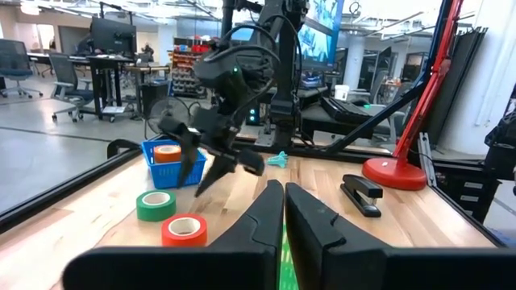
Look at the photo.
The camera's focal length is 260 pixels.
What's the left-right, up-down, front-back correction to get the jaws on the green tape roll at (156, 200)?
Answer: From the current fingertip position, the green tape roll at (156, 200) is reached by moving 7.1 inches to the left, 6.8 inches down and 10.8 inches forward.
What's the left-right, up-down, front-back correction to get the jaws on the orange tape roll at (183, 229)?
Answer: From the current fingertip position, the orange tape roll at (183, 229) is reached by moving 4.7 inches to the left, 7.0 inches down and 8.2 inches forward.
gripper has to go right for the blue basket at (165, 170)?
Answer: nope
How far in front of the end effector tip, along its axis, is the stapler at (363, 190)?
Answer: The remaining forward travel before the fingers are even with the stapler at (363, 190) is 12.5 inches.
